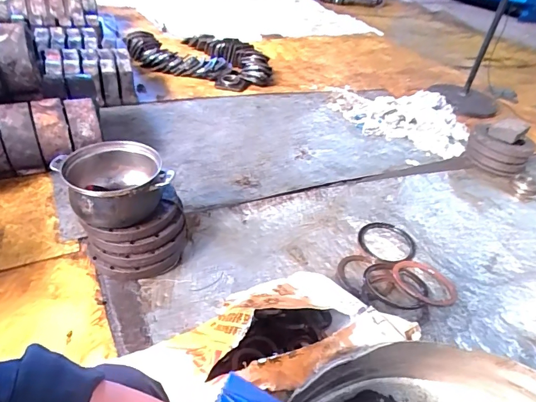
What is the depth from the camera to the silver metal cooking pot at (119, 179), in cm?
100.9
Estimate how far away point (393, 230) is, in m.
1.181
